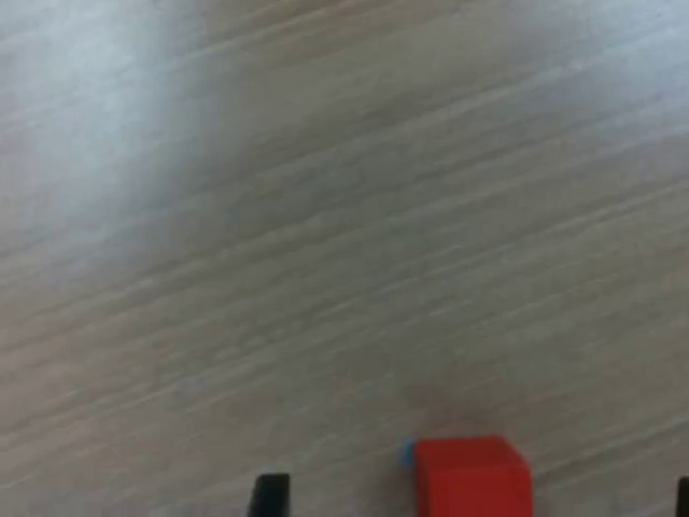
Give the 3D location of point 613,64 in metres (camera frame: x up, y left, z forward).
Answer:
(0.055, -0.075, 0.186)

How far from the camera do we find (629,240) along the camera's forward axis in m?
0.19

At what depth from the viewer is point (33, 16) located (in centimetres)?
18.2

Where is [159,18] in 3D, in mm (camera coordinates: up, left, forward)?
(66, 50, 182)

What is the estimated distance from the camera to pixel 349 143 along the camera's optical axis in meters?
0.18

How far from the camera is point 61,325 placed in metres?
0.18

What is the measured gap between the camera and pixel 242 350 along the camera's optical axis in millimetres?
183

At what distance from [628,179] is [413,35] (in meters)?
0.07

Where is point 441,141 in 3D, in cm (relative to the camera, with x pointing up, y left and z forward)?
(3.3, -2.8, 18.5)

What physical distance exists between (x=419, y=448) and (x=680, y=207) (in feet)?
0.33

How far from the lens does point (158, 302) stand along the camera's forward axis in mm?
182

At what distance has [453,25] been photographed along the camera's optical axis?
7.27 inches

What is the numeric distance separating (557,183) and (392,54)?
59 mm

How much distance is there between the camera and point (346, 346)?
0.603 ft

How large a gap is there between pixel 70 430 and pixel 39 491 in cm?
1.9

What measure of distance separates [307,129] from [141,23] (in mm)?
54

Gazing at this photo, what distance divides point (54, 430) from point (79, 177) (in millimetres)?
69

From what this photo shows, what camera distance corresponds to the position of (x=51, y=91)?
182mm
